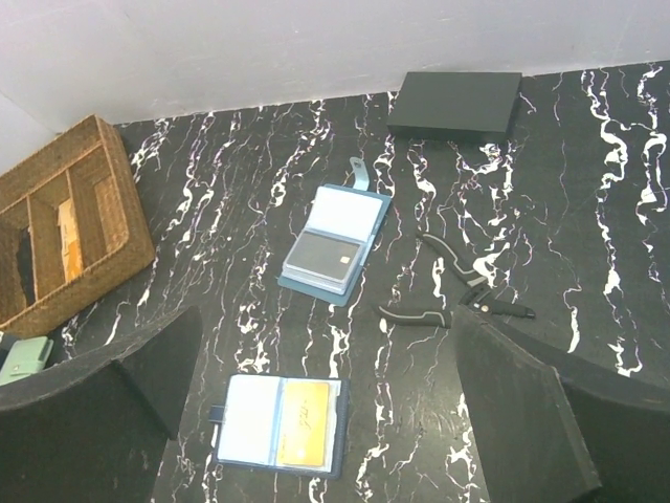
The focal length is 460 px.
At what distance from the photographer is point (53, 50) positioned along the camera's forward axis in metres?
0.76

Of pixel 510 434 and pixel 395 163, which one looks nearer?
pixel 510 434

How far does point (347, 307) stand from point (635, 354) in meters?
0.30

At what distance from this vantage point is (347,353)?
0.53m

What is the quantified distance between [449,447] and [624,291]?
0.24 metres

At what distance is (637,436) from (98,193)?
89.0 cm

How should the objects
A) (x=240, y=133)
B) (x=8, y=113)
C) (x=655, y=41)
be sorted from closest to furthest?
(x=655, y=41)
(x=240, y=133)
(x=8, y=113)

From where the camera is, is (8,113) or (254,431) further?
(8,113)

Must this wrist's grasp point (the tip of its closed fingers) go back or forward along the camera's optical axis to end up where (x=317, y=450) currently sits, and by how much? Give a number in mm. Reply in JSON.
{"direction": "forward", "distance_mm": 328}

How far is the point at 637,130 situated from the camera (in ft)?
1.74

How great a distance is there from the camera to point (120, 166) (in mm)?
762

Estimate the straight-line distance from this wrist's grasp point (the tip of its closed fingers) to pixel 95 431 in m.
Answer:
0.08

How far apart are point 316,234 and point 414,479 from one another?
1.018 feet

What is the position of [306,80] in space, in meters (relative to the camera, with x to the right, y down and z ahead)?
(-0.046, -0.270, 0.719)

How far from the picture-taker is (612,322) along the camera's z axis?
0.45 m

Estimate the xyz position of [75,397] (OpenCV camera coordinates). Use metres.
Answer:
(-0.045, 0.025, 0.077)

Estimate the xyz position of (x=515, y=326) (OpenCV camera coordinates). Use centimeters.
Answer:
(19.0, 7.9, 47.8)

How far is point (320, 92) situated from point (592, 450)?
28.70 inches

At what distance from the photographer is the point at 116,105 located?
86.4 centimetres

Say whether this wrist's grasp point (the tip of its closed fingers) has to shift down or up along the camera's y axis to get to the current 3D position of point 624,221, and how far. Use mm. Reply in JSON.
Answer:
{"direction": "up", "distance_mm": 53}

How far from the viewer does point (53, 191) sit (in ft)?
2.65

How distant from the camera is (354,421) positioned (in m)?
0.49

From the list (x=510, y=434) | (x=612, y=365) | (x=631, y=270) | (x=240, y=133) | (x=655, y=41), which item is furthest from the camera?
(x=240, y=133)

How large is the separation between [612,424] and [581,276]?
0.47 metres

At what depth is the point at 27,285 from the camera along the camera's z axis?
75.6cm

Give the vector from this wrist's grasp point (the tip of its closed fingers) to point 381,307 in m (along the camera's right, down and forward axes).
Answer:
(0.057, 0.045, 0.383)

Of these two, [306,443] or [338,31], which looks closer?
[306,443]
